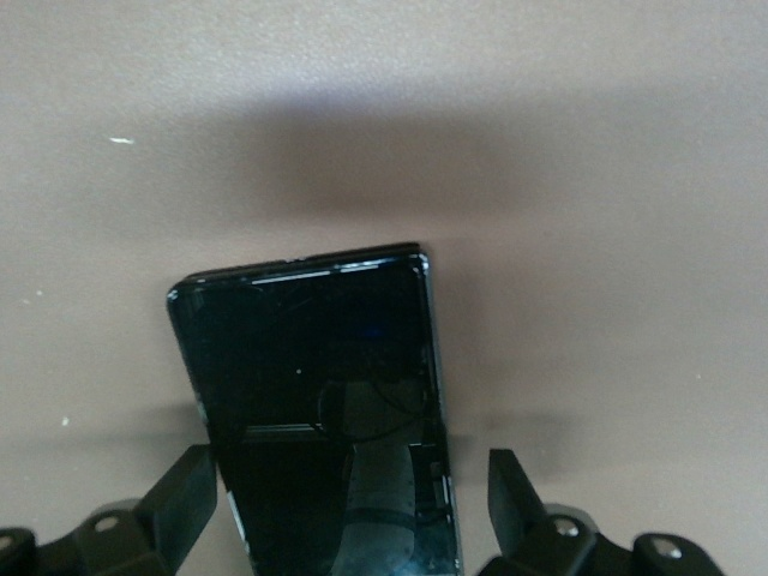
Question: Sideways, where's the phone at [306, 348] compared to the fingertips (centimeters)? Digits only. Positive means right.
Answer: -1.2

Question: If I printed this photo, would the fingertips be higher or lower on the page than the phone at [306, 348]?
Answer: lower

